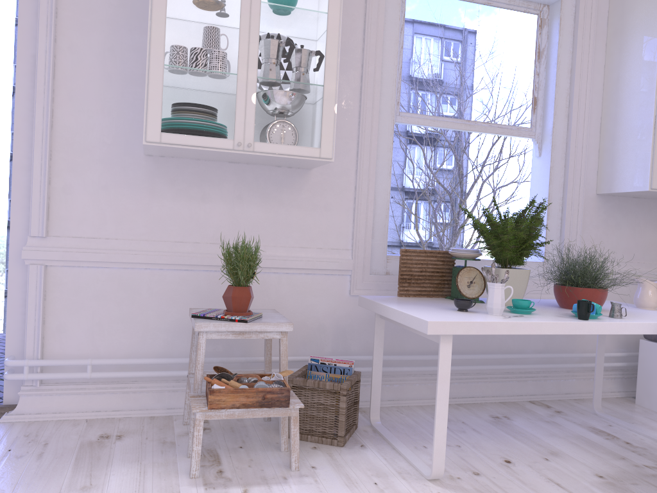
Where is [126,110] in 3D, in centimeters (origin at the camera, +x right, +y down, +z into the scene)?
(-95, -64, 267)

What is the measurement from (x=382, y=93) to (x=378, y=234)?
76 cm

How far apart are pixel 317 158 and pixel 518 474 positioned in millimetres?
1553

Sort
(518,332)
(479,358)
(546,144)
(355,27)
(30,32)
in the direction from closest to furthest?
(518,332) → (30,32) → (355,27) → (479,358) → (546,144)

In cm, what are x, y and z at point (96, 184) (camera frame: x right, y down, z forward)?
(-108, -29, 265)

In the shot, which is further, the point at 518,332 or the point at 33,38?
the point at 33,38

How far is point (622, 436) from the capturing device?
2.77 m

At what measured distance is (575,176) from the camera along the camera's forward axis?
3.41 m

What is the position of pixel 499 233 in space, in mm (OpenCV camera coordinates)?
(778, -57, 2590)

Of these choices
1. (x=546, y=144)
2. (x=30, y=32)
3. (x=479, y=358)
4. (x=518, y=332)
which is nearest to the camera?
(x=518, y=332)

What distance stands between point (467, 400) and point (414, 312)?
121 cm

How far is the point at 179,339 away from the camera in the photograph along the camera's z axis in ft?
9.14

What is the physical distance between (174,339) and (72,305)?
19.2 inches

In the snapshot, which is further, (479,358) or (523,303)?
(479,358)

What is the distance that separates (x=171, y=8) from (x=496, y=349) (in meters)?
2.46

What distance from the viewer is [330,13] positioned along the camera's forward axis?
253 centimetres

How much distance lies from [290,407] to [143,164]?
135 cm

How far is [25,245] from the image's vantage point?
8.57ft

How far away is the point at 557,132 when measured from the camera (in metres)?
3.41

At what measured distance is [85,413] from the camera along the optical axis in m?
2.61

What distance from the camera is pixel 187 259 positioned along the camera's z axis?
2758 millimetres

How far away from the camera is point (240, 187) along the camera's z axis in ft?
9.32

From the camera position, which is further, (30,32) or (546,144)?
(546,144)
